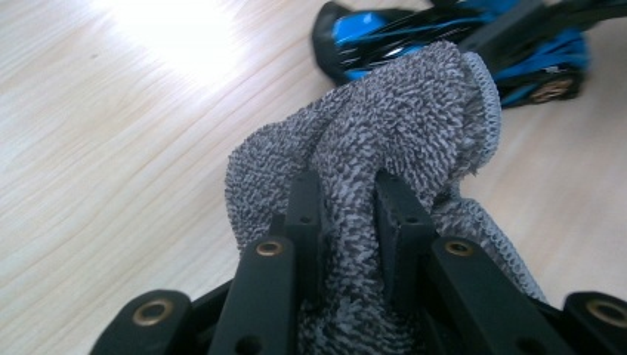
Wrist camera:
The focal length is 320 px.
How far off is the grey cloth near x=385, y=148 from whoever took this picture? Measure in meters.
0.086
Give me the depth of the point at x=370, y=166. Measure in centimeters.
8.3
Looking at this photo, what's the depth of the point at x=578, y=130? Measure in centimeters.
16.8
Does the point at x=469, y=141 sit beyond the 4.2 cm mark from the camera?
yes
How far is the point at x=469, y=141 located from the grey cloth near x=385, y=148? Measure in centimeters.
2.4
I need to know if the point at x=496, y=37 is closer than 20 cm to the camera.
yes
